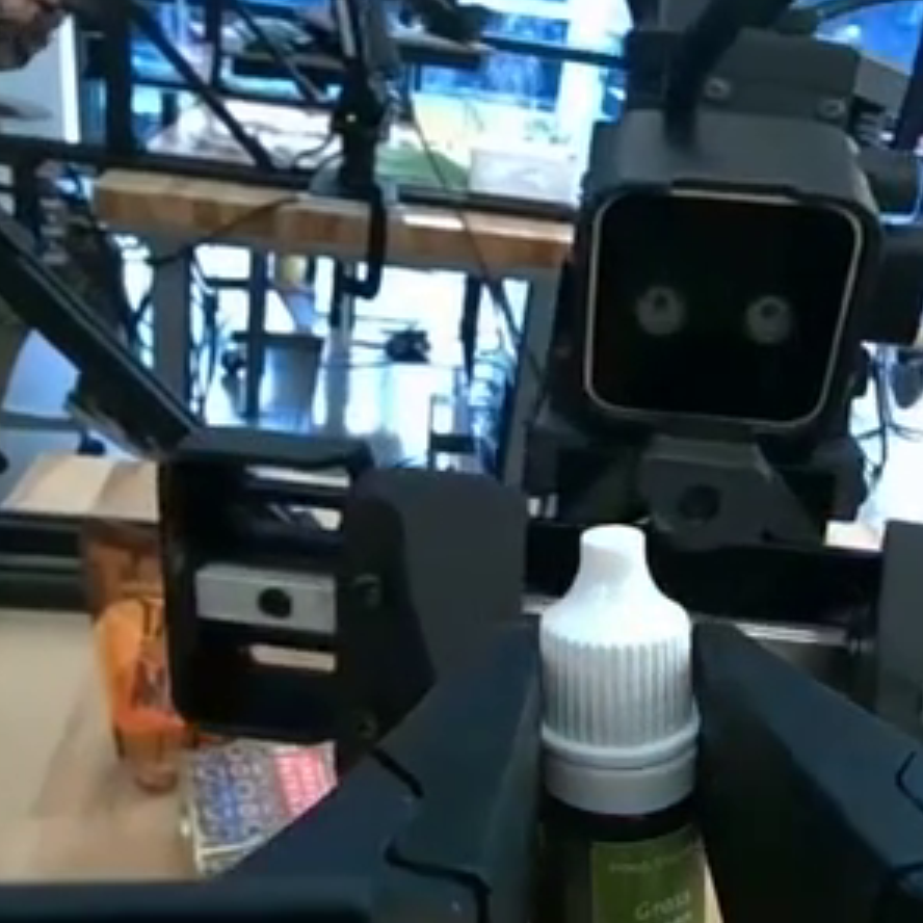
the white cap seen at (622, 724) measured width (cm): 1.4
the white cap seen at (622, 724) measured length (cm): 2.7
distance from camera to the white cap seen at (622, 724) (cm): 9.4
